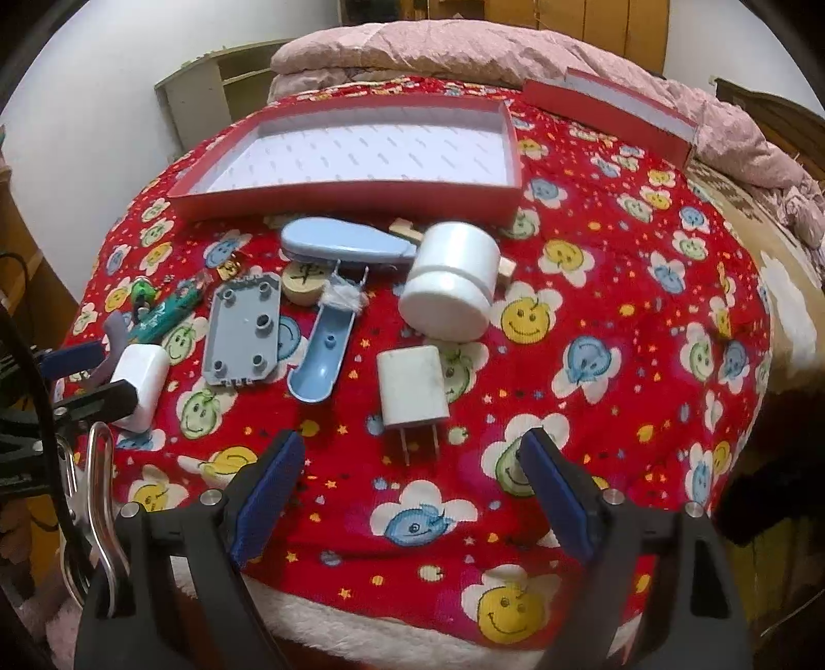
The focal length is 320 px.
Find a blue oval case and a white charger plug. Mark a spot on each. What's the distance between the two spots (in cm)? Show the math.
Blue oval case: at (341, 245), depth ≈ 15.7 cm
White charger plug: at (413, 389), depth ≈ 11.8 cm
Offset across the image ≈ 7.8 cm
Depth offset = 15.7 − 11.8 = 3.9 cm
Distance = √(offset across the image² + depth offset²) = √(7.8² + 3.9²) = 8.7 cm
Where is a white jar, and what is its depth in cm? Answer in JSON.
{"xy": [451, 281], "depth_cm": 12.6}
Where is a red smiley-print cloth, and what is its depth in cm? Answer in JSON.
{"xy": [593, 361], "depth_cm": 13.8}
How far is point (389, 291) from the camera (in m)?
0.168
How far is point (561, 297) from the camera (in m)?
0.159
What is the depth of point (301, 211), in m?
0.197
